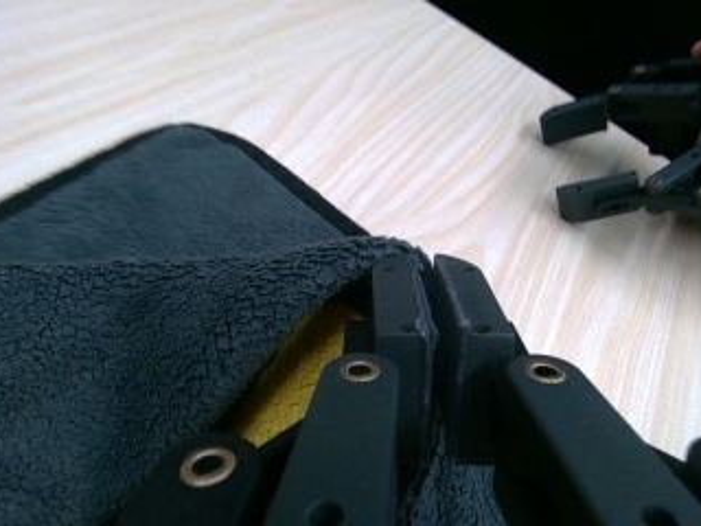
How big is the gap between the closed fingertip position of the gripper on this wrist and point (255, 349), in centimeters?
4.8

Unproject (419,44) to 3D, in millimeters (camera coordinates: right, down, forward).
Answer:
(51, -159, 343)

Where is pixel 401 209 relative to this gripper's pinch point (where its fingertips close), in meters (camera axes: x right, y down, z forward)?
(0.008, -0.034, 0.119)

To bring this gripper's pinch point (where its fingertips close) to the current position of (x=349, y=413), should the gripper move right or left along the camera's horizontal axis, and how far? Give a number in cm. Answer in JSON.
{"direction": "left", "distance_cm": 1.7}

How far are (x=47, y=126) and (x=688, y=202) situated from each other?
0.290m

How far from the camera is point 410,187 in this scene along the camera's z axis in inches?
9.56

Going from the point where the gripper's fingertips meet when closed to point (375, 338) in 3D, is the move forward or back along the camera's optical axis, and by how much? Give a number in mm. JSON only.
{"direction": "back", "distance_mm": 35}

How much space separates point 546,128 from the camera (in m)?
0.298

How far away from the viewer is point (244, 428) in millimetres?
138

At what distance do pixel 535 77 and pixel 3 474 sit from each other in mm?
395

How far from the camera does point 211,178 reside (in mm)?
204

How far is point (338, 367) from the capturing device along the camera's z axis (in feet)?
0.237

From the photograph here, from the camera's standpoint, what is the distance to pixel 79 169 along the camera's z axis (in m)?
0.188

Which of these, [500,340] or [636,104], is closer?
[500,340]

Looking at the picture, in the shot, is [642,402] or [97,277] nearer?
[97,277]

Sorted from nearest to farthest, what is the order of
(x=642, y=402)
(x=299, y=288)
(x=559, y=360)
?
1. (x=559, y=360)
2. (x=299, y=288)
3. (x=642, y=402)

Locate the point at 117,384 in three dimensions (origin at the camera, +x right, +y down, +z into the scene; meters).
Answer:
(-0.063, 0.033, 0.132)

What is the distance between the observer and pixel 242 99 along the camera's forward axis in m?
0.246

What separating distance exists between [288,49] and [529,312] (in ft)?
0.674

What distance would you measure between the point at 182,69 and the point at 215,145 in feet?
0.207

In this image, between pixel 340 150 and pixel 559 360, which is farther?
pixel 340 150

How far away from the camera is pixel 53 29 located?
238mm

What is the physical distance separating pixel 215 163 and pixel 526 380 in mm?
176

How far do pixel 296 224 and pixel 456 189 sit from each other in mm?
98

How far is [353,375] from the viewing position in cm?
7.1

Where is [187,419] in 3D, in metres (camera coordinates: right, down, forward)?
(-0.041, 0.039, 0.122)

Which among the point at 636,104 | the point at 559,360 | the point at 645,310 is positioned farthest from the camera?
the point at 636,104
